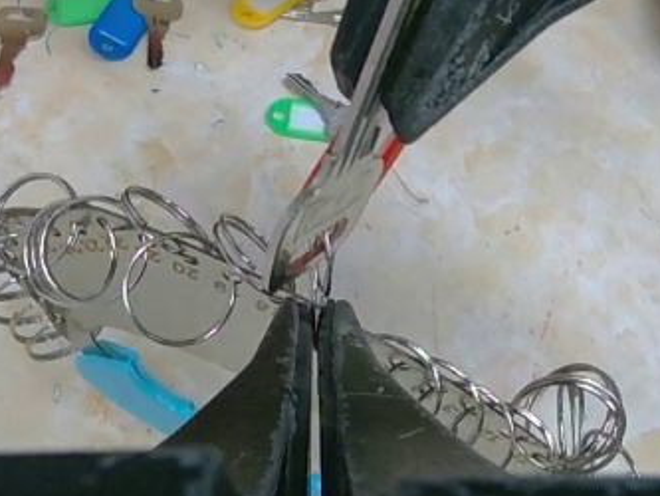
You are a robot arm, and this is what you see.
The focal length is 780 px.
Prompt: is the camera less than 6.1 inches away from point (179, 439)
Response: yes

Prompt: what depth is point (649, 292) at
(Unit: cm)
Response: 34.4 centimeters

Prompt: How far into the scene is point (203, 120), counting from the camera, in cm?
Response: 35.3 centimeters

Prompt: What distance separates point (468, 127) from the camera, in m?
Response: 0.376 meters

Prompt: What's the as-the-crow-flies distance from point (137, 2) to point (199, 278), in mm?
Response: 263 millimeters

